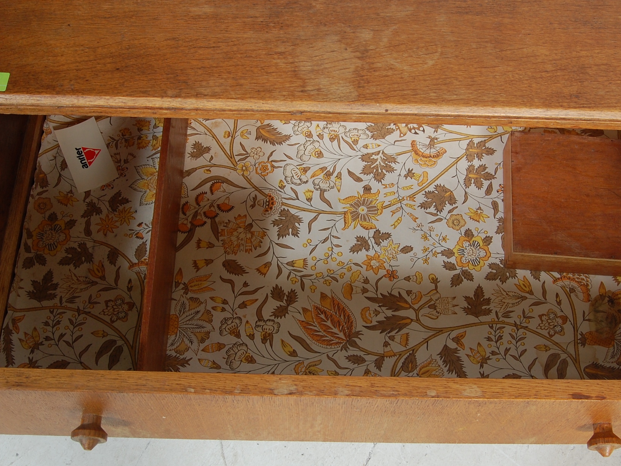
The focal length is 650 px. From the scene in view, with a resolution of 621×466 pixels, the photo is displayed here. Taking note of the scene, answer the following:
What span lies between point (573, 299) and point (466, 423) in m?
0.33

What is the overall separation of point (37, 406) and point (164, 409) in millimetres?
152

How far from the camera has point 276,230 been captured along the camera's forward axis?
3.56ft

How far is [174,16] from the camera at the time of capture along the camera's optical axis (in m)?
0.88

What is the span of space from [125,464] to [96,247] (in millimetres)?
358

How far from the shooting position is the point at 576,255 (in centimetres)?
102

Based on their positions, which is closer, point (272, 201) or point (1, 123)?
point (1, 123)

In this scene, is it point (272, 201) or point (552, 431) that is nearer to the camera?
point (552, 431)

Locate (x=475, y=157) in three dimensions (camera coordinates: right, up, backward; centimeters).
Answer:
(29, 13, -114)

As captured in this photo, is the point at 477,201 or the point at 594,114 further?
the point at 477,201

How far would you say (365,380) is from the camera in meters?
0.74

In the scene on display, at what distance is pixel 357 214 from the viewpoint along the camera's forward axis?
1.10 meters

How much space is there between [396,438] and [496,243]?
1.19 feet

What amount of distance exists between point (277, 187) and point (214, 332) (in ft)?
0.89

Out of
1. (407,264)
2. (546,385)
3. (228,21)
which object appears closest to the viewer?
(546,385)

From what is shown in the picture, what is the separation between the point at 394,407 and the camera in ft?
2.55

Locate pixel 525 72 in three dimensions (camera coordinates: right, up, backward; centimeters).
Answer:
(28, 21, -85)

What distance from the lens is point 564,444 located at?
1.03 m

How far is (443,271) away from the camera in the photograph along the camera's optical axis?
1.05 m

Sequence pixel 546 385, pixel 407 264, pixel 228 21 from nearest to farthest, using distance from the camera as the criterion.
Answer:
pixel 546 385 → pixel 228 21 → pixel 407 264

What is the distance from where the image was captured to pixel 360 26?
0.88 meters

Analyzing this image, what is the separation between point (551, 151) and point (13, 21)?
854 mm

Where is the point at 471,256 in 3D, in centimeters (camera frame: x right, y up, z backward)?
(27, -4, -107)
